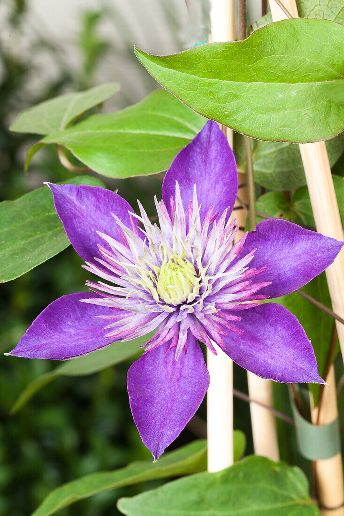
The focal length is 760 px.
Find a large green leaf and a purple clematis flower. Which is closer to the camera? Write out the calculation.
Large green leaf: pixel (130, 138), depth ≈ 31.8 cm
Purple clematis flower: pixel (183, 288), depth ≈ 26.0 cm
Compare the depths: 26.0 < 31.8
Answer: purple clematis flower
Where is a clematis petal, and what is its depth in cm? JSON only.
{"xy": [166, 392], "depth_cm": 24.4}
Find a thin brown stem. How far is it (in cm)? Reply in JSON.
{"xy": [327, 370], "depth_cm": 31.0}
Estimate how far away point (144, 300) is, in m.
0.264
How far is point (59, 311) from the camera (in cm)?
25.6
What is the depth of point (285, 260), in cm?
25.0
